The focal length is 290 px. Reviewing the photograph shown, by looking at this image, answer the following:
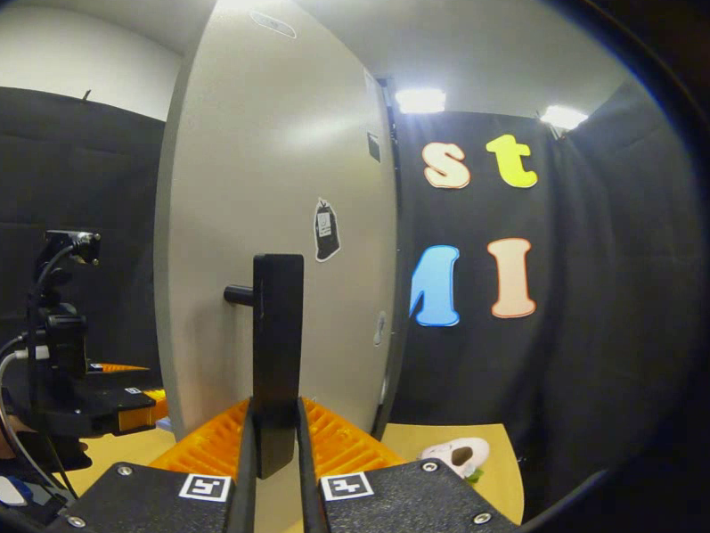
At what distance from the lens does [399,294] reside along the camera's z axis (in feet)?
1.353

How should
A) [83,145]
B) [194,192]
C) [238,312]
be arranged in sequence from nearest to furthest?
1. [194,192]
2. [238,312]
3. [83,145]

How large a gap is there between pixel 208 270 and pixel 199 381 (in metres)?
0.061

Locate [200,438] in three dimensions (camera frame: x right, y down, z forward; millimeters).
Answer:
(-55, 79, 81)

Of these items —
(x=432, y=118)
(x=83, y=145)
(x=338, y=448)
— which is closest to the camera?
(x=338, y=448)

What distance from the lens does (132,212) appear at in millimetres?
758

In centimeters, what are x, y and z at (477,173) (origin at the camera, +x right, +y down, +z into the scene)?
(50.1, -39.4, 98.2)

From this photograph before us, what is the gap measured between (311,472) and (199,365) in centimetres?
7.7

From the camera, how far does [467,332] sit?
79.1 centimetres

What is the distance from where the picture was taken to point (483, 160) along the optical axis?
0.997m

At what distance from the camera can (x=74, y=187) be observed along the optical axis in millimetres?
555

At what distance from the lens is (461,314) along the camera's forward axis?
810mm

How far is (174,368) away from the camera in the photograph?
9.8 centimetres

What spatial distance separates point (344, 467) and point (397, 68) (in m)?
2.386

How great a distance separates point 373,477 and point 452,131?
4.331 ft

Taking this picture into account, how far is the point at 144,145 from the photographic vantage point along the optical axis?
0.807 meters

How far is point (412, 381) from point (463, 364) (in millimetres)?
164

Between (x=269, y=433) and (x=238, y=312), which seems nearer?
(x=269, y=433)

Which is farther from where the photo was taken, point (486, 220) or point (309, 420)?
point (486, 220)

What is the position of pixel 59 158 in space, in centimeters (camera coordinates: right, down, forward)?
(-94.4, -44.8, 48.7)

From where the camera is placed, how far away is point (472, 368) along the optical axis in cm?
75.7

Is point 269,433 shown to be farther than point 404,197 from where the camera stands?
No

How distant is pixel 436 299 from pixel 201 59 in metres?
0.840
